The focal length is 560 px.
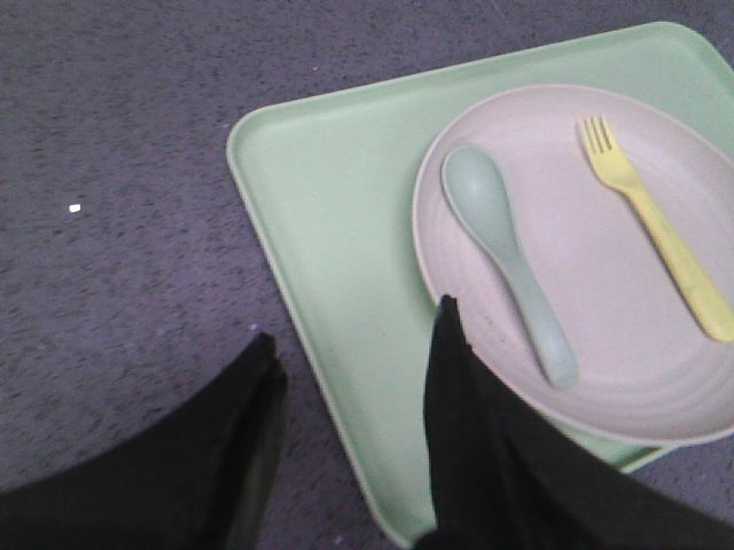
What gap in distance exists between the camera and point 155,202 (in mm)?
320

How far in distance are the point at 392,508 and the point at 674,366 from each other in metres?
0.180

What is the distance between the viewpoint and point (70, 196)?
0.314m

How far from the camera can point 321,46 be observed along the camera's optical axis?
1.296 feet

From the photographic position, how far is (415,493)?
26.9 centimetres

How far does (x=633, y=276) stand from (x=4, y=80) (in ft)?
1.303

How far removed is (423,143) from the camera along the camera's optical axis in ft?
1.200

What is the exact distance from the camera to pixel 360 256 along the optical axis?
321 millimetres

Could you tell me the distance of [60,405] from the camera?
0.870 feet

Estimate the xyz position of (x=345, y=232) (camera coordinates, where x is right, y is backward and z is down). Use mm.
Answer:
(-13, -327, -10)

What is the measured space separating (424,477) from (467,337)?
0.074 meters

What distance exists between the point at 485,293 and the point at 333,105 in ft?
0.502

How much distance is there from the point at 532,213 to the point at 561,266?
3.8cm

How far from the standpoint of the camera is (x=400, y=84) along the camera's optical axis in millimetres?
374

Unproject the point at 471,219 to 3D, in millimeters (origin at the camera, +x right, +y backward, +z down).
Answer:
(62, -333, -18)

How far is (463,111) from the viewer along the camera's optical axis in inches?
13.74

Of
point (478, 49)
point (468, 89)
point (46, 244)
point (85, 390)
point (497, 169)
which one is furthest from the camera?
point (478, 49)

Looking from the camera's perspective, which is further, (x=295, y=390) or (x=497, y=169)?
(x=497, y=169)

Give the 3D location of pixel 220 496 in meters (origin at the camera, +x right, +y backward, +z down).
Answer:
(-0.020, -0.076, 0.033)

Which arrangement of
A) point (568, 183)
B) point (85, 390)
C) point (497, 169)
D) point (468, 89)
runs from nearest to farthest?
point (85, 390)
point (497, 169)
point (568, 183)
point (468, 89)

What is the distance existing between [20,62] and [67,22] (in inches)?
1.67

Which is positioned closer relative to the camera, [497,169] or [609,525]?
[609,525]

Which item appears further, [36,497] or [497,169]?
[497,169]
